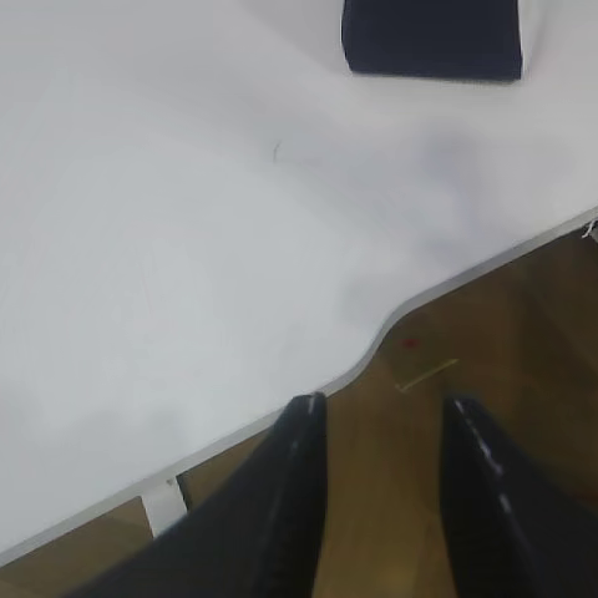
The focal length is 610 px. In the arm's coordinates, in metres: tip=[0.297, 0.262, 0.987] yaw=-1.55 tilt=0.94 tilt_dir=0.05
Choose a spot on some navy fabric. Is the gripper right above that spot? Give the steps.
Navy fabric: pixel (465, 40)
Going straight down, the gripper lands at: (392, 575)
Gap right in the picture: about 0.060 m
Gap up in the picture: about 0.365 m
Picture right, in the arm's axes = (cos(yaw), sin(yaw)) = (cos(-1.55), sin(-1.55)) = (0.021, -1.000)
Picture up, in the arm's axes = (-sin(yaw), cos(yaw)) = (1.000, 0.021)
Move = gap right * picture right + gap up * picture up = 0.060 * (0.021, -1.000) + 0.365 * (1.000, 0.021) = (0.366, -0.052) m
New position = tip + move = (0.297, 0.262) + (0.366, -0.052) = (0.663, 0.210) m
Distance to move = sqrt(0.366^2 + (-0.052)^2) = 0.370 m
Lined up (within 0.02 m)? 0.370 >= 0.02, so no
